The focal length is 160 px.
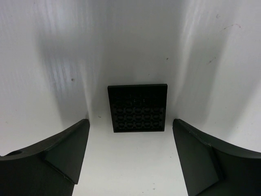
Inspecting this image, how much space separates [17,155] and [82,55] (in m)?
0.076

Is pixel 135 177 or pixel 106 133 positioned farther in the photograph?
pixel 135 177

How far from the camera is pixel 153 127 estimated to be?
0.495 ft

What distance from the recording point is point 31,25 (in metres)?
0.107

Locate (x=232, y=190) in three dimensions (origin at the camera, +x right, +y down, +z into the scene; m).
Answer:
(0.041, 0.037, 0.065)

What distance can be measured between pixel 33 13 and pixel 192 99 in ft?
0.432

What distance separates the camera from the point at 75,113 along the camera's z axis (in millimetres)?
144

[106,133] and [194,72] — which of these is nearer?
[194,72]

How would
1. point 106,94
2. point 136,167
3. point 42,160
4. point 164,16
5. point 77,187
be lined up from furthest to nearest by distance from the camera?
point 77,187
point 136,167
point 106,94
point 164,16
point 42,160

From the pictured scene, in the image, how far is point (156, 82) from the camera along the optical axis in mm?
128

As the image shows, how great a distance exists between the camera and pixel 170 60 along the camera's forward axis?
118 millimetres

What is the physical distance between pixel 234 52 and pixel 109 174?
0.579 ft

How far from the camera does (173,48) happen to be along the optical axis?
0.114 m

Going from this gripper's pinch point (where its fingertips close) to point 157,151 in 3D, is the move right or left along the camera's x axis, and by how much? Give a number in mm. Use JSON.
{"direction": "right", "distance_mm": 28}

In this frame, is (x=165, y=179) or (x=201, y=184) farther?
(x=165, y=179)

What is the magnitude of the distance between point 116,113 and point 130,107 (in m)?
0.014

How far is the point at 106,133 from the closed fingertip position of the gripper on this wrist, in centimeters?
2.6

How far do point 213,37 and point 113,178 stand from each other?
18.0 centimetres

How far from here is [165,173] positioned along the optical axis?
0.186 m

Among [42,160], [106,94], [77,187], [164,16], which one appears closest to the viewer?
[42,160]

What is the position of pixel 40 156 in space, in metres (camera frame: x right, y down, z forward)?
(-0.042, 0.025, 0.071)

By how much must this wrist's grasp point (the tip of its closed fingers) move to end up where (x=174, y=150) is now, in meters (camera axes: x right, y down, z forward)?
(0.046, 0.031, 0.017)

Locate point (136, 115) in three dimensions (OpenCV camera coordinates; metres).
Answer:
(0.002, 0.014, 0.144)

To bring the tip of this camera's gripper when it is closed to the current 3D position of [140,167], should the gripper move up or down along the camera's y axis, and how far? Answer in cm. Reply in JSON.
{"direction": "down", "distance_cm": 5.5}

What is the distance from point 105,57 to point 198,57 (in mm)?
69

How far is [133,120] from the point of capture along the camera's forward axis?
14.7 centimetres

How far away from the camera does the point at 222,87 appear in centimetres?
12.8
